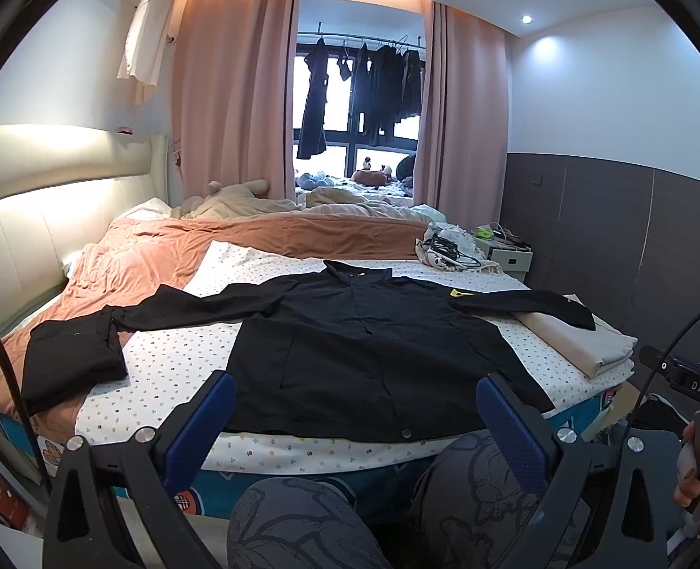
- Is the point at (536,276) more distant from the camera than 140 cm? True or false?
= True
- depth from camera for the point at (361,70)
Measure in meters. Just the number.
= 2.054
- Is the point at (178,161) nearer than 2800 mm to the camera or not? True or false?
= True
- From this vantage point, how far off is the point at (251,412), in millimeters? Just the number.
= 371
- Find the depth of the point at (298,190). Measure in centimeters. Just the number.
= 192.5
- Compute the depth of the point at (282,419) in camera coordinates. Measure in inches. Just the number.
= 14.5
